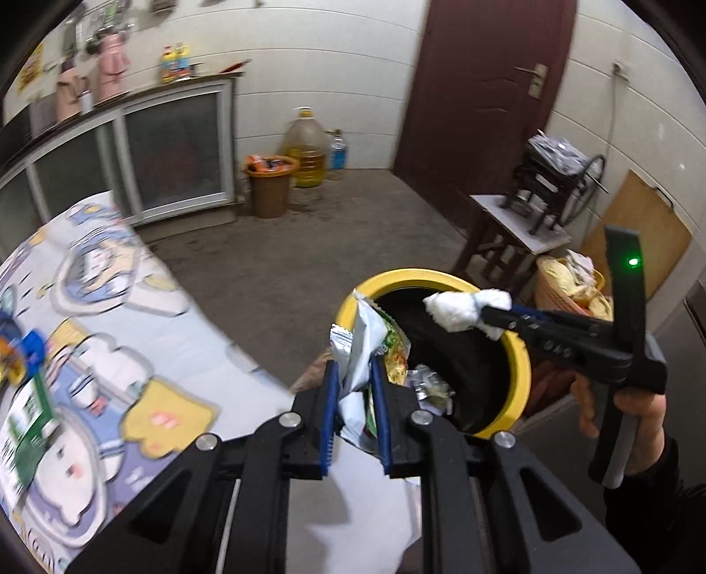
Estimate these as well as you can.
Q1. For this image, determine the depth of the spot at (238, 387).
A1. 20.3 cm or so.

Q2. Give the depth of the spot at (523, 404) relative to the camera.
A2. 27.3 cm, roughly.

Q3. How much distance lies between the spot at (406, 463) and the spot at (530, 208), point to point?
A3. I get 108.2 cm.

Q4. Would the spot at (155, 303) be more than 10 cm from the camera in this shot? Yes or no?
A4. Yes.

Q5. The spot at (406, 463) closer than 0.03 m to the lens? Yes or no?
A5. No.

